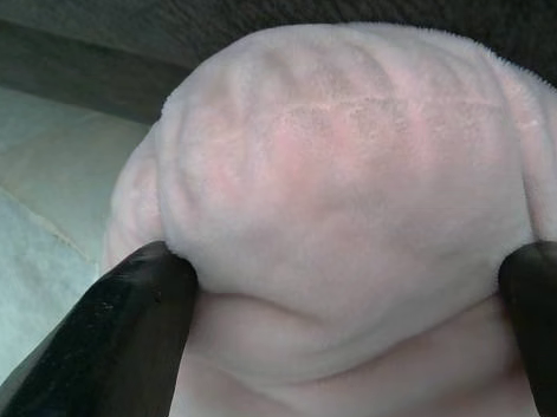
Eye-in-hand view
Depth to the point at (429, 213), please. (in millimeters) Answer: 77 mm
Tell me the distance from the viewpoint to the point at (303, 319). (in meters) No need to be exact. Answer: 0.09 m
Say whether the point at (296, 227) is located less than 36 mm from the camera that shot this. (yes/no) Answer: No
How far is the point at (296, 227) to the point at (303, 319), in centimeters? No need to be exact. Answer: 2 cm
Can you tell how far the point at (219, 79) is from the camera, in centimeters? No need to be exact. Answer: 9 cm
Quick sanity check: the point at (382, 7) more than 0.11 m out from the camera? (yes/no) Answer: No
